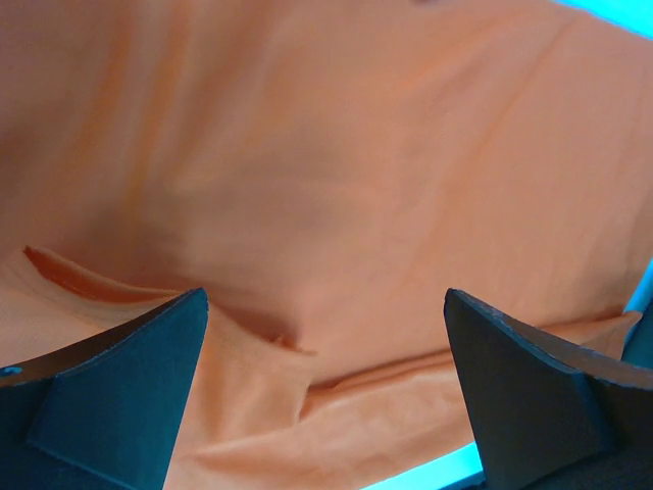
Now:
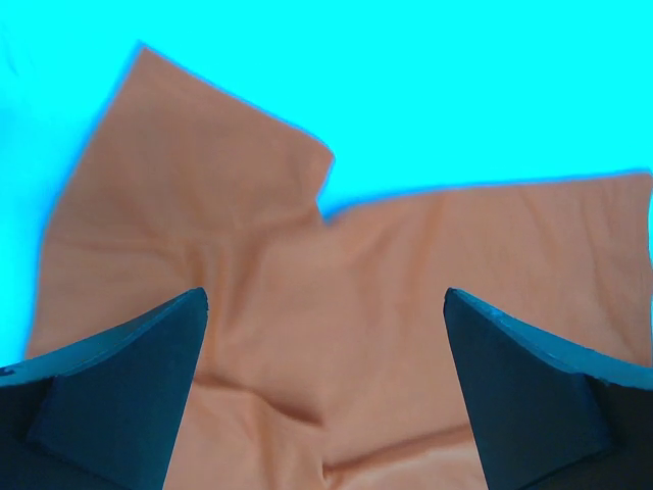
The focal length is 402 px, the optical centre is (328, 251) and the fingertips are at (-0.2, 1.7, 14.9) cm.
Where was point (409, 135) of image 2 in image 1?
out of view
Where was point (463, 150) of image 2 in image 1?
out of view
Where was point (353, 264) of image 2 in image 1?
[407, 103]
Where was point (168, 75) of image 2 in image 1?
out of view
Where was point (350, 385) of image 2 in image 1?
[351, 291]
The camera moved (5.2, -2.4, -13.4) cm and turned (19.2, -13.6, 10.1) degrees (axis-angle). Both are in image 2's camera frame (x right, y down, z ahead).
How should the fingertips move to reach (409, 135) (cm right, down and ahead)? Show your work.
Match in image 1: out of view, so can't triangulate
Estimated depth ≈ 32.2 cm
Right of the camera = (x - centre x) × depth / focal length = (409 - 328) × 32.2 / 402 = 6.5 cm
Down from the camera = (y - centre y) × depth / focal length = (135 - 251) × 32.2 / 402 = -9.3 cm
From the fingertips = (right, down, depth) - fingertips = (6.5, -9.3, 32.2) - (-0.2, 1.7, 14.9) = (6.7, -11.0, 17.3) cm
Between the fingers? no
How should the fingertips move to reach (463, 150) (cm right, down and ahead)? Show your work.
Match in image 1: out of view, so can't triangulate
Estimated depth ≈ 33.8 cm
Right of the camera = (x - centre x) × depth / focal length = (463 - 328) × 33.8 / 402 = 11.4 cm
Down from the camera = (y - centre y) × depth / focal length = (150 - 251) × 33.8 / 402 = -8.5 cm
From the fingertips = (right, down, depth) - fingertips = (11.4, -8.5, 33.8) - (-0.2, 1.7, 14.9) = (11.6, -10.2, 18.9) cm
Between the fingers? no
